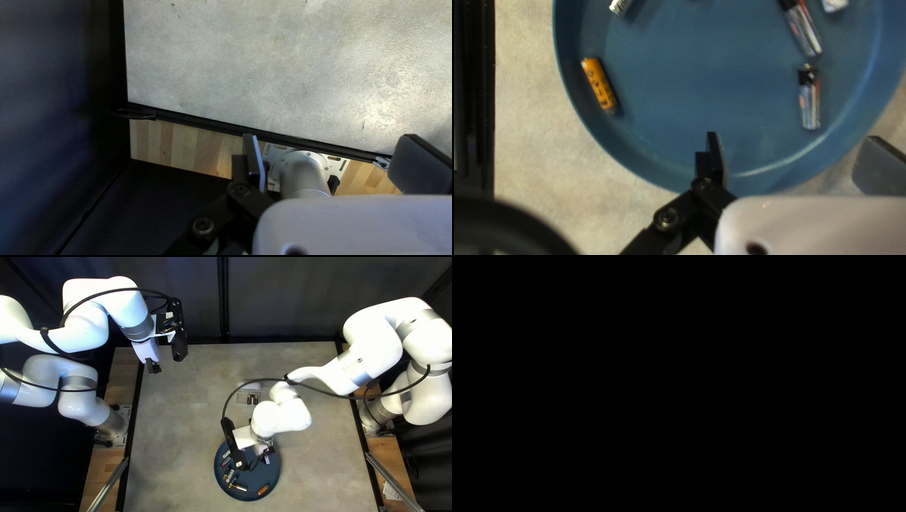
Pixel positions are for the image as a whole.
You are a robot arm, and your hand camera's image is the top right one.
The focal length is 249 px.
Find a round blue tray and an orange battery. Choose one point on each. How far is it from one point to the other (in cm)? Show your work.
Round blue tray: at (699, 85), depth ≈ 21.3 cm
Orange battery: at (598, 84), depth ≈ 20.8 cm
Gap across the image ≈ 8.4 cm
Depth gap = 21.3 - 20.8 = 0.5 cm
Straight-line distance = √(gap across the image² + depth gap²) = √(8.4² + 0.5²) = 8.4 cm
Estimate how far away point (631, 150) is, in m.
0.238
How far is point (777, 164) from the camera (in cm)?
23.1
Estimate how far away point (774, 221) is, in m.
0.069
